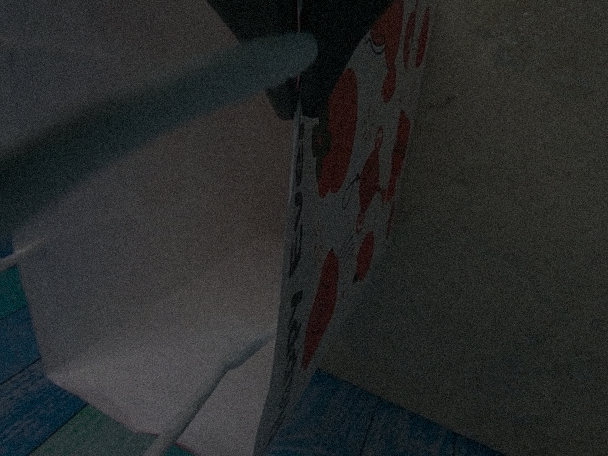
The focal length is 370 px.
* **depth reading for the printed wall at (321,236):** 14.1 centimeters
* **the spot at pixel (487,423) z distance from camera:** 39.8 centimeters
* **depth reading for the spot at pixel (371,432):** 42.3 centimeters
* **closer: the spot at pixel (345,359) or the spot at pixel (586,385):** The spot at pixel (586,385)
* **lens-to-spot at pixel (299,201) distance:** 11.2 centimeters
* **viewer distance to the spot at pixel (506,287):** 34.1 centimeters
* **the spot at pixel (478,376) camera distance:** 38.4 centimeters
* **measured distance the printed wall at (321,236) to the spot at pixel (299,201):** 3.2 centimeters
